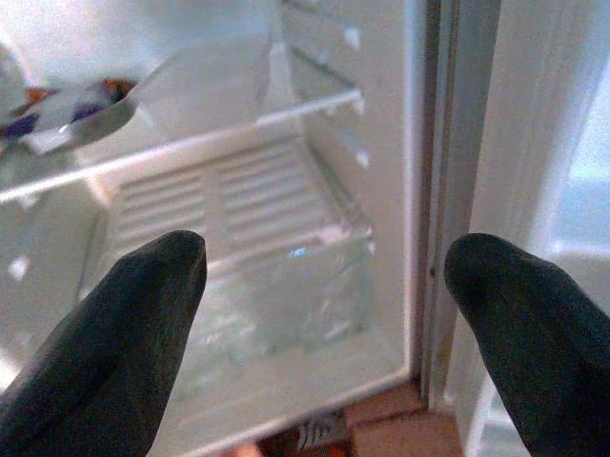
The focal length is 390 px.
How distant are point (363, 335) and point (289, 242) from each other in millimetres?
250

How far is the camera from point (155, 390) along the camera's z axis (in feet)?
0.24

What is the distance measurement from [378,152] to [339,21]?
0.13 metres

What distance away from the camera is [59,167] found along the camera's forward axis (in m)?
0.36

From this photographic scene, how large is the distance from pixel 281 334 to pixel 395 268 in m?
0.23

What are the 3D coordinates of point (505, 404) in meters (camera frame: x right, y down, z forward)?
(0.042, 0.037, 0.082)

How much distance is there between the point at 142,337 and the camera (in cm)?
6.5

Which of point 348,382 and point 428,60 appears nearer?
point 428,60

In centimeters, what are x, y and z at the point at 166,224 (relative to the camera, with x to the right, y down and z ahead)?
(-18.9, -0.7, 52.8)

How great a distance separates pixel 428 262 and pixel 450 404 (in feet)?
0.76

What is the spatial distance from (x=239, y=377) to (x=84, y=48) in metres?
0.52

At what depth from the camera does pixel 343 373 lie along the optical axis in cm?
59.9

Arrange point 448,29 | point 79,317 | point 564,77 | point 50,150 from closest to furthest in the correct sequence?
1. point 79,317
2. point 564,77
3. point 448,29
4. point 50,150

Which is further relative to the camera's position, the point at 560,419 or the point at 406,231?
the point at 406,231

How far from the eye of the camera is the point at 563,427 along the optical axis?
0.214 ft

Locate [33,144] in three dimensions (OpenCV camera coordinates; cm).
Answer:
(-25.6, -8.1, 36.7)

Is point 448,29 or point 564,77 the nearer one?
point 564,77

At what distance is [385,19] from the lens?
288mm

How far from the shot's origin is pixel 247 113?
0.36m

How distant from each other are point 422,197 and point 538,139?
0.17 metres

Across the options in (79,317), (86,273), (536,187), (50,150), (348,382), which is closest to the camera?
(79,317)

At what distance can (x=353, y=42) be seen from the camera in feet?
1.14

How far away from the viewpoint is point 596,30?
0.471ft
